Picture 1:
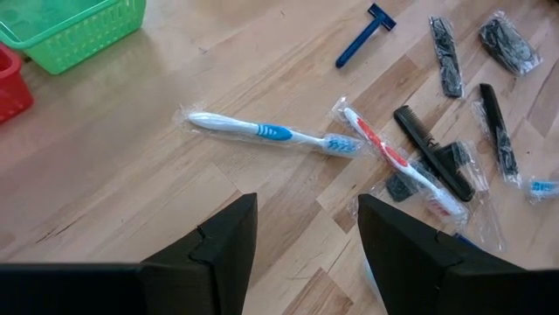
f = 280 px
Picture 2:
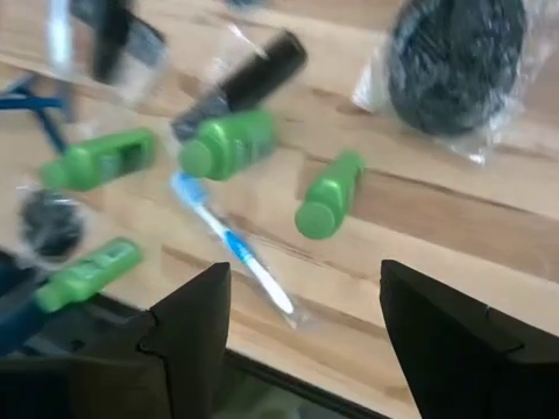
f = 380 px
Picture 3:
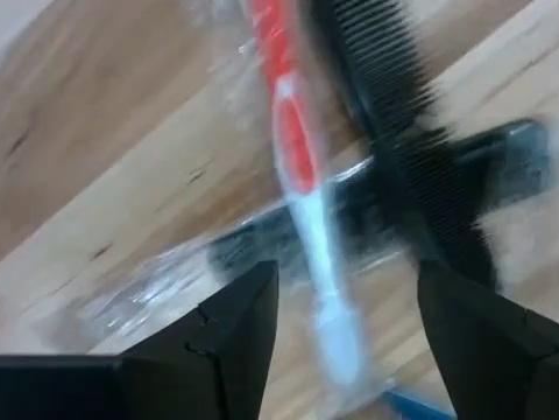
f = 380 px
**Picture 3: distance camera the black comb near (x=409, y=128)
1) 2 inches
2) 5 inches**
2)

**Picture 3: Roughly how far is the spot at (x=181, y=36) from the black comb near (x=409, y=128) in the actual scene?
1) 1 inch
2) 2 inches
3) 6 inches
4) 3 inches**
4)

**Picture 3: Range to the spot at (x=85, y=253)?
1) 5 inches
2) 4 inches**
1)

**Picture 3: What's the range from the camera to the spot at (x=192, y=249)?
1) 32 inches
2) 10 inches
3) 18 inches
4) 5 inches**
4)

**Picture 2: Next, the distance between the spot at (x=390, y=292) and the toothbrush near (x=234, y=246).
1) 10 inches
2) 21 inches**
1)

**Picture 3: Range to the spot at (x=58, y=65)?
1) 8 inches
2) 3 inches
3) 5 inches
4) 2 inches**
3)

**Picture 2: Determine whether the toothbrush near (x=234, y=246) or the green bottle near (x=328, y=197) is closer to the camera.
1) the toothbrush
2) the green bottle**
2)

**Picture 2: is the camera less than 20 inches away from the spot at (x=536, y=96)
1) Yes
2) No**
1)

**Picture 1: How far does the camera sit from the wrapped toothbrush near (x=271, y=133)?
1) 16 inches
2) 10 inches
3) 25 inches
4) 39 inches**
2)

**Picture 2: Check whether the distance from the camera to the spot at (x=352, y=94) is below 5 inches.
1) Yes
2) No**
2)

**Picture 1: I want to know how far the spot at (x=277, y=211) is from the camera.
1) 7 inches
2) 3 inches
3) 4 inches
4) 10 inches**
4)

